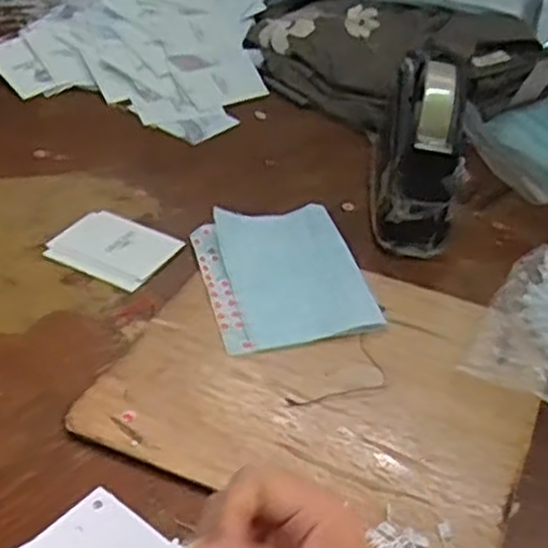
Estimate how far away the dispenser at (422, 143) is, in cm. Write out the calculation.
Edge pixels: (431, 55), (406, 257)
Physical size ≈ 18.3 cm
Size in the image = √((431 − 406)² + (257 − 55)²) = 204 px
Focal length ≈ 770 px
Distance from the camera = focal length × physical size / size in the image = 770 × 18.3 / 204 = 69.1 cm
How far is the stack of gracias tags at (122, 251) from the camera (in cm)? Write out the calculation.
Edge pixels: (43, 255), (185, 243)
Physical size ≈ 11.8 cm
Size in the image = √((185 − 43)² + (255 − 243)²) = 143 px
Distance from the camera = focal length × physical size / size in the image = 770 × 11.8 / 143 = 63.5 cm
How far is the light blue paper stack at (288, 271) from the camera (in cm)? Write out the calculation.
Edge pixels: (206, 287), (353, 255)
Physical size ≈ 12.2 cm
Size in the image = √((353 − 206)² + (287 − 255)²) = 150 px
Distance from the camera = focal length × physical size / size in the image = 770 × 12.2 / 150 = 62.6 cm
